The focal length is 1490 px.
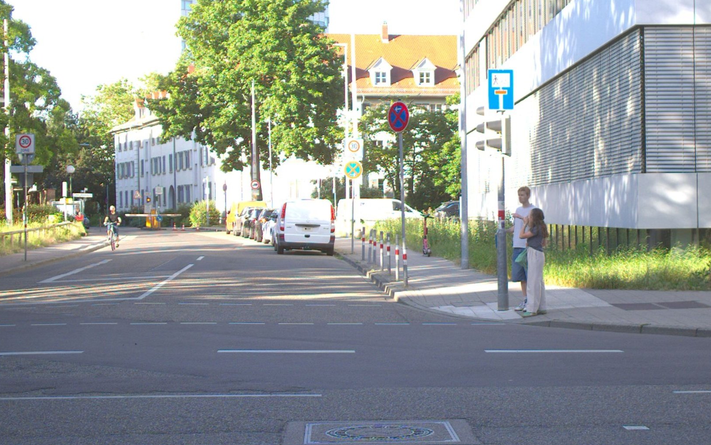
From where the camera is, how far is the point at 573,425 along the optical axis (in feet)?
34.3

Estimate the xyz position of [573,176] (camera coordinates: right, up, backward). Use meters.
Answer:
(6.37, 1.33, -43.52)

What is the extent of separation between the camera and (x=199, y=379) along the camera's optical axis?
13.6m

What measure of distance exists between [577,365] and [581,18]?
26.8m

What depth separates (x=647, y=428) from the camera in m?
10.3

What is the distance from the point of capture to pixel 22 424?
1082 centimetres

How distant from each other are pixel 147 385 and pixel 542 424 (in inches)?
159

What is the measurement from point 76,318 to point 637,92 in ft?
53.1

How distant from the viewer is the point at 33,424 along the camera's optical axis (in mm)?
10787

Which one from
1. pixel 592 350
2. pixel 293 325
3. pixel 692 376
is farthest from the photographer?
pixel 293 325

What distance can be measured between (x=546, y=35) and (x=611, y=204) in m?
15.1

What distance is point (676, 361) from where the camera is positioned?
605 inches

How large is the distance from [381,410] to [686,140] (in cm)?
2120

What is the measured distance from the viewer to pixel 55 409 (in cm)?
1167

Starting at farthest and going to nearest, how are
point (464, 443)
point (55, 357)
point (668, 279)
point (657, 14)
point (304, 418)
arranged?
point (657, 14) → point (668, 279) → point (55, 357) → point (304, 418) → point (464, 443)

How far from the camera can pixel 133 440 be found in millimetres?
9807

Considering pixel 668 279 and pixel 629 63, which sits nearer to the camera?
pixel 668 279

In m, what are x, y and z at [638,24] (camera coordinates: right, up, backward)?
(6.18, 4.28, -32.43)

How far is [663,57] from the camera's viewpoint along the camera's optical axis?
3135cm

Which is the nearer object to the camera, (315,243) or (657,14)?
(657,14)

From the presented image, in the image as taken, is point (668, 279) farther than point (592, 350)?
Yes

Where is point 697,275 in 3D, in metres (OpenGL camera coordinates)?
(5.96, -0.91, -25.90)

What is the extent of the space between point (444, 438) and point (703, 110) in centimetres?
2271
